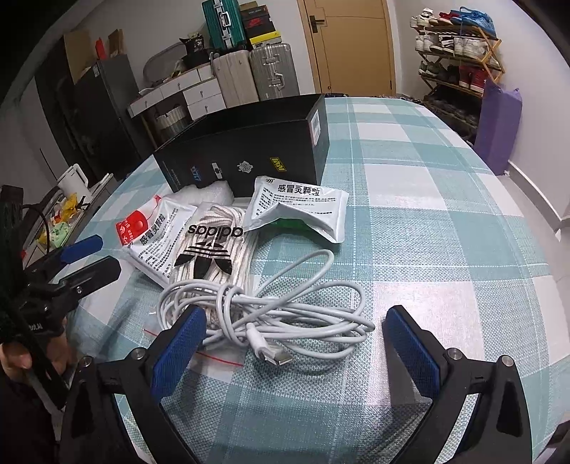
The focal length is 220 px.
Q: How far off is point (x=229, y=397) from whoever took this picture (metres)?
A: 0.100 metres
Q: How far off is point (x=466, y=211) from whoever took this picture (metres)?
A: 0.158 metres
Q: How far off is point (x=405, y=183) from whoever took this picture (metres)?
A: 0.195 metres
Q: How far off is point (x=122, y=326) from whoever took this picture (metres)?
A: 0.139 metres
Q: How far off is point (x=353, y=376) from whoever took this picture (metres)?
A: 0.099 metres
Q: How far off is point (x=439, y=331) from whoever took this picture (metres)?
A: 0.103 metres
